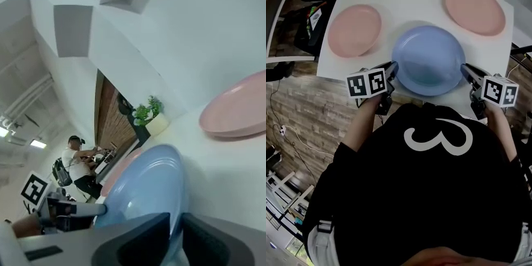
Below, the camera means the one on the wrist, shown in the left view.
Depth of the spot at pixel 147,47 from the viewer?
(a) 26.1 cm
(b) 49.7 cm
b
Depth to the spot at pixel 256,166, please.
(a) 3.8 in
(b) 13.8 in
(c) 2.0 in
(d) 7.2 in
a
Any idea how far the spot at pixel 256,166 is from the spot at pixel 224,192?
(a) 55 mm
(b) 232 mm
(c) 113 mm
a
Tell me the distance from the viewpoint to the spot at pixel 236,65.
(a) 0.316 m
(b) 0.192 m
a
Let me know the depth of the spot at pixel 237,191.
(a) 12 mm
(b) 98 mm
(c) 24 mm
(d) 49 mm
b
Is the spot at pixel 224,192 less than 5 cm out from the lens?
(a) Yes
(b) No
b
